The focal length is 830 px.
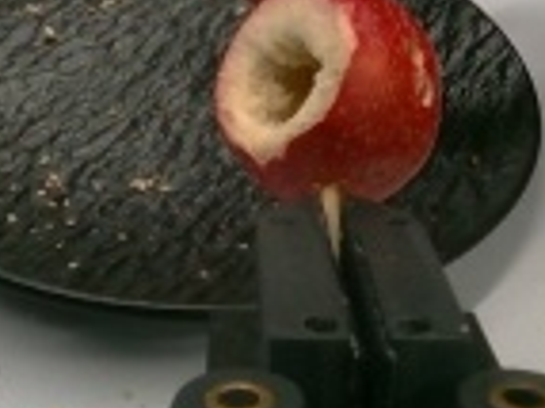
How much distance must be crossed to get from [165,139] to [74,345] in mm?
70

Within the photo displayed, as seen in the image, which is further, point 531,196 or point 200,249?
point 531,196

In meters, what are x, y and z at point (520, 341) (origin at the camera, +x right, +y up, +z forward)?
(0.062, -0.035, 0.210)

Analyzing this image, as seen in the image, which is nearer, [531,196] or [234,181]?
[234,181]

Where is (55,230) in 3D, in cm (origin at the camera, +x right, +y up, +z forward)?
(-5.2, -0.6, 19.7)

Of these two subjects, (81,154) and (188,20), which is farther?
(188,20)

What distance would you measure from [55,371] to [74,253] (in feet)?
0.089

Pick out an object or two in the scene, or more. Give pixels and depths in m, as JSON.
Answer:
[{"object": "round black plate", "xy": [9, 104], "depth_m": 0.237}, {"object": "thin wooden skewer", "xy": [329, 219], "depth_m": 0.109}]

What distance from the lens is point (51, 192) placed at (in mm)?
212

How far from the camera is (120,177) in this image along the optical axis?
22.1 cm

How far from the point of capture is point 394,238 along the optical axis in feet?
0.317

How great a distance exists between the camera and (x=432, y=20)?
28.9 centimetres

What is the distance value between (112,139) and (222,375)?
0.167 meters

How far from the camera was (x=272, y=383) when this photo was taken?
0.073 meters

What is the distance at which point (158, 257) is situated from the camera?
0.193 metres

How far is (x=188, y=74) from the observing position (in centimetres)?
26.2

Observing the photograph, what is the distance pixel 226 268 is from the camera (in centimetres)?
19.1
